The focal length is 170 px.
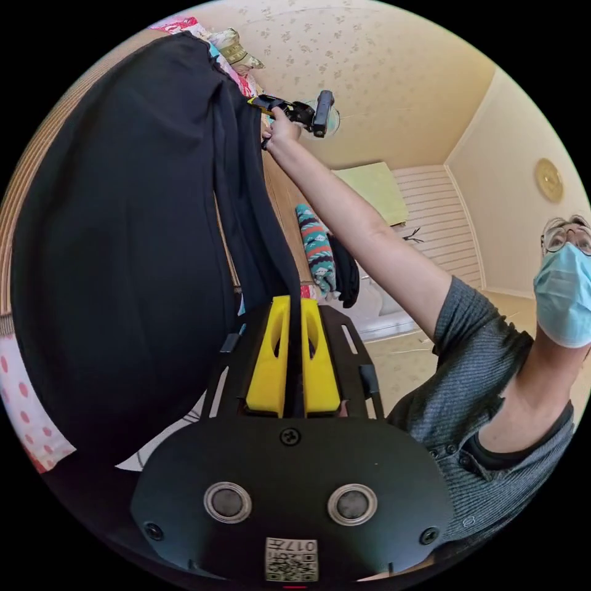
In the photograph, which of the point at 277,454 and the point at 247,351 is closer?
the point at 277,454

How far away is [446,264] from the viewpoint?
6.687ft

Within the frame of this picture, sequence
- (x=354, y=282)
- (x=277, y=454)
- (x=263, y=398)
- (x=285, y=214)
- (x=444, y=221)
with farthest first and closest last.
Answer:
(x=444, y=221), (x=354, y=282), (x=285, y=214), (x=263, y=398), (x=277, y=454)

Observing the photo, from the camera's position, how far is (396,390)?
2.861 ft

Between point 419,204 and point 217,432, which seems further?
point 419,204

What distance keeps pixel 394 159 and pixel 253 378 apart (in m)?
2.95

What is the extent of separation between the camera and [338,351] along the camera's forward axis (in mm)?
82

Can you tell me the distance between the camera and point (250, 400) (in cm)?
6.1

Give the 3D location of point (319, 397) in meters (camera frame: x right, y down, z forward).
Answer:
(0.009, 0.038, 0.063)

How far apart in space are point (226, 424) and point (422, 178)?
332.0 cm

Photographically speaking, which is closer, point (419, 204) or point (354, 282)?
point (354, 282)

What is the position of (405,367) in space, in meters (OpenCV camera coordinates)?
(0.771, 0.475, 1.056)

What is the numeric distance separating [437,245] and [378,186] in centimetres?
123.7

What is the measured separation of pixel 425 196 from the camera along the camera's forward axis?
1.93 meters

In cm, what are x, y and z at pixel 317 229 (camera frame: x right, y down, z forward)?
(8.3, -30.1, 68.6)

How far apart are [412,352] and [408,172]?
261.9cm

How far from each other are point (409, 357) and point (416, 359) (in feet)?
0.22

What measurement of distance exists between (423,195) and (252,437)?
3.16 m

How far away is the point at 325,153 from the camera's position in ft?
5.29

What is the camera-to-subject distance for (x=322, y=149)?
153.5 cm

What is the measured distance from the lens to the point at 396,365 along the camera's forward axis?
1.13 metres

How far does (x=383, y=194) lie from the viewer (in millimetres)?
1886

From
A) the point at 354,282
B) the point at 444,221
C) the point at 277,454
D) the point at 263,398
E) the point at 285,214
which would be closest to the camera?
the point at 277,454
